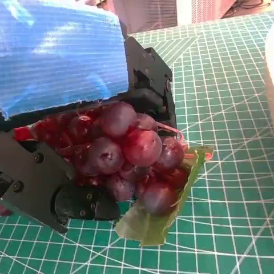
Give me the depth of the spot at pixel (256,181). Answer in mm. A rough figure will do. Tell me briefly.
135 mm.
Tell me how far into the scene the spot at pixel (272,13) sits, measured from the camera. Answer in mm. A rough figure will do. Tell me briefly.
About 305 mm.
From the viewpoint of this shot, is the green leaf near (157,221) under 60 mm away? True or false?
False.
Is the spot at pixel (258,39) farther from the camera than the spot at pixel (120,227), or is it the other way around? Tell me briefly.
Probably the spot at pixel (258,39).
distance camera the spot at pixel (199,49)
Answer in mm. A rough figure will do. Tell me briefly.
Close to 271 mm.
